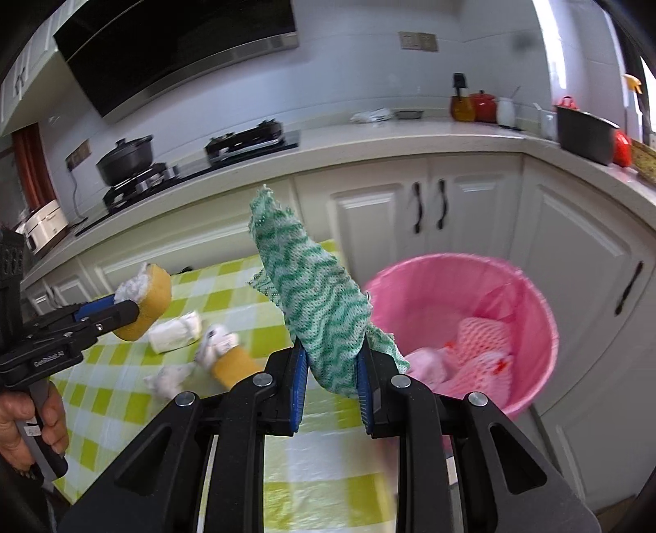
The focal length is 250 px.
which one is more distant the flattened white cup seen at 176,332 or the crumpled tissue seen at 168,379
The flattened white cup
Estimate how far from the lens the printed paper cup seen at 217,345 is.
299 mm
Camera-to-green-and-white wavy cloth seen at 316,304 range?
106 mm
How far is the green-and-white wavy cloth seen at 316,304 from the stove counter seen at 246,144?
669 mm
